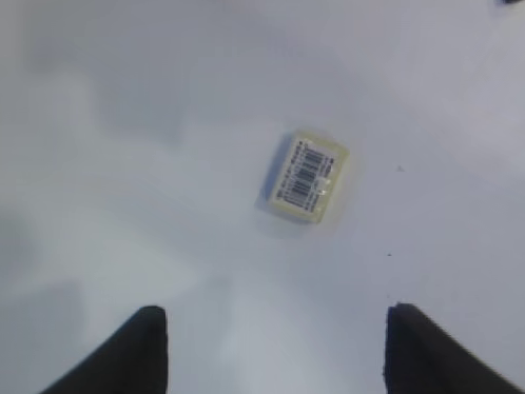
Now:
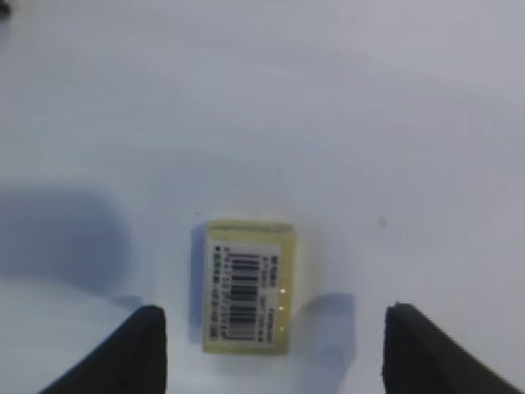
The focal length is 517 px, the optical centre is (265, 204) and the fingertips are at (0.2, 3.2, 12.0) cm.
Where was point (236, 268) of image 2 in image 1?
[307, 158]
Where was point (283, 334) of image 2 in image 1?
[321, 209]
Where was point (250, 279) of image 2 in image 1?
[313, 168]
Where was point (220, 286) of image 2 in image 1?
[294, 166]
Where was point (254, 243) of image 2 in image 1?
[323, 147]
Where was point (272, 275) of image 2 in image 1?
[327, 170]
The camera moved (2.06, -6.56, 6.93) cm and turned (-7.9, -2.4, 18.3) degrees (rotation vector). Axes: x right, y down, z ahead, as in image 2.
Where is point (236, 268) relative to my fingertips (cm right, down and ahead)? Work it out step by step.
In image 1: (307, 158)
Lens distortion: small
With the camera's turn undone = (307, 158) rotated by (7.9, 2.4, -18.3) degrees = (301, 71)
Parallax in y = 71 - 268 = -197 px
Pixels from centre = 71 - 204 = -133 px
Depth = (focal length * move down - pixels from centre * move ahead) / parallax = (517 * (-6.56) - (-133) * 6.93) / (-197) = (-3391.52 - (-921.69)) / (-197) = -2469.83 / (-197) = 12.5 cm
Right of the camera = (x - centre x) * depth / focal length = (236 - 265) * 12.5 / 517 = -0.7 cm
Down from the camera = (y - centre y) * depth / focal length = (268 - 204) * 12.5 / 517 = 1.5 cm
From the fingertips = (right, down, depth) - fingertips = (-0.7, 1.5, 12.5) - (0.2, 3.2, 12.0) = (-0.9, -1.7, 0.5) cm
Would the fingertips close on that exact spot? maybe
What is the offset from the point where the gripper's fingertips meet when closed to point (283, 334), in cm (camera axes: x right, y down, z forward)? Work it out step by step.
In image 1: (321, 209)
Lens distortion: small
With the camera's turn undone = (321, 209) rotated by (7.9, 2.4, -18.3) degrees = (331, 117)
Parallax in y = 117 - 334 = -217 px
Pixels from centre = 117 - 204 = -87 px
Depth = (focal length * move down - pixels from centre * move ahead) / parallax = (517 * (-6.56) - (-87) * 6.93) / (-217) = (-3391.52 - (-602.91)) / (-217) = -2788.61 / (-217) = 12.9 cm
Right of the camera = (x - centre x) * depth / focal length = (283 - 265) * 12.9 / 517 = 0.4 cm
Down from the camera = (y - centre y) * depth / focal length = (334 - 204) * 12.9 / 517 = 3.2 cm
From the fingertips = (right, down, depth) - fingertips = (0.4, 3.2, 12.9) - (0.2, 3.2, 12.0) = (0.2, 0.0, 0.9) cm
Would the fingertips close on that exact spot? maybe
